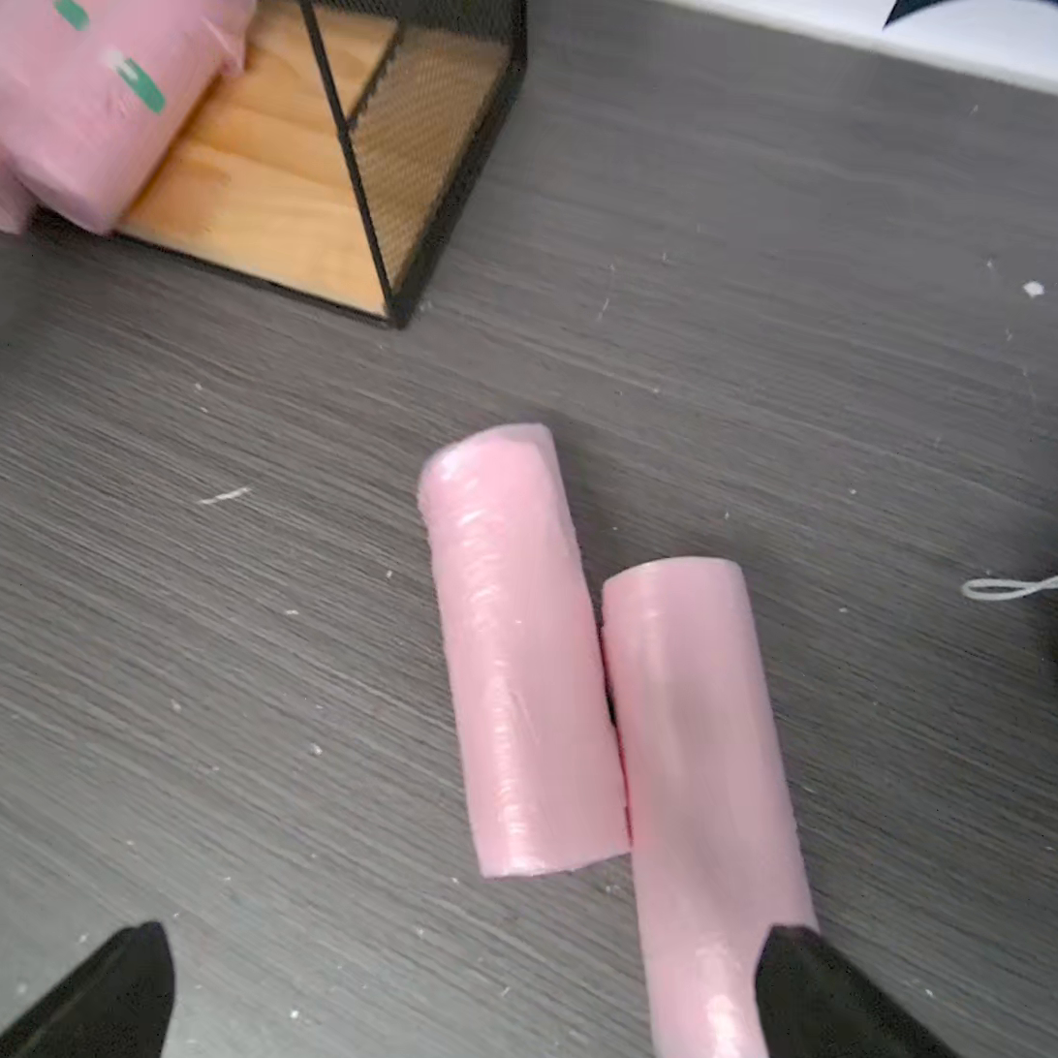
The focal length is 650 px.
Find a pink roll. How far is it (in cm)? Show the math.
Position in the image: (539, 748)
Edge pixels: (487, 430), (558, 870)
Span in pixels = sqrt((558 - 487)^2 + (870 - 430)^2) = 446 px
Real span ≈ 13.5 cm
Distance = focal length * real span / span in pixels = 650 * 13.5 / 446 = 19.7 cm
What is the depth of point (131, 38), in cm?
29.8
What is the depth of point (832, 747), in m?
0.231
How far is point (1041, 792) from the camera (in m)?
0.219
